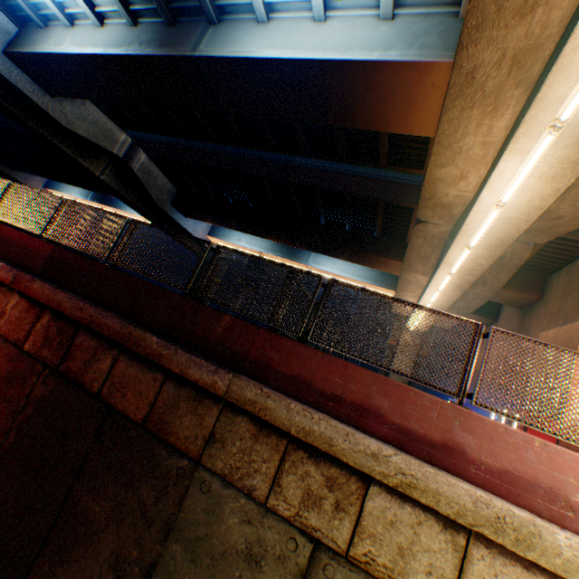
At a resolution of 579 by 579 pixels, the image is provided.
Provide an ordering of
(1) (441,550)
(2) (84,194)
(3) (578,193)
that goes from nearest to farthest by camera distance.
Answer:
(1) (441,550) < (3) (578,193) < (2) (84,194)

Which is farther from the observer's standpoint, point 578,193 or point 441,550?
point 578,193

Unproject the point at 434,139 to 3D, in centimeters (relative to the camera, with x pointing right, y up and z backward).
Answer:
(359, 370, -716)

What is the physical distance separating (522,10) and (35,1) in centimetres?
1631

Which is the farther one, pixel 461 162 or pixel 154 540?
pixel 461 162

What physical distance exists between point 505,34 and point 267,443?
25.0ft

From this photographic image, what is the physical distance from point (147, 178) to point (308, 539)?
22.1 metres

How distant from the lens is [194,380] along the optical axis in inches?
188

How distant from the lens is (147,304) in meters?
5.96

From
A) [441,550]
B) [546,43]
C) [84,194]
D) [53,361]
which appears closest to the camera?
[441,550]

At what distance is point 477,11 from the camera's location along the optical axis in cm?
465

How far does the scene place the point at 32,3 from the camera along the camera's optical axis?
36.7 ft

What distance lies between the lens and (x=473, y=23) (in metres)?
4.82

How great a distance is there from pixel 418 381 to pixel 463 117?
585 cm

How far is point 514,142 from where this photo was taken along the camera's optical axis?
578 cm

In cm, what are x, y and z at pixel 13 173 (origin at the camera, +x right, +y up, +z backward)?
(-3204, 1348, -3356)

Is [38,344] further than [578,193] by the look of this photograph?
No

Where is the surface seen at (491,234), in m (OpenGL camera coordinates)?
(6.08, 1.65, -8.71)

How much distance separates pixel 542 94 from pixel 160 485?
8.93 metres

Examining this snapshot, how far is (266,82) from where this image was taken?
8.56 meters

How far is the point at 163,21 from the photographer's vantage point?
31.8 feet

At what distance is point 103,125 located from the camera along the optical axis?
16609 millimetres

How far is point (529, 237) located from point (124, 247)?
12.9m
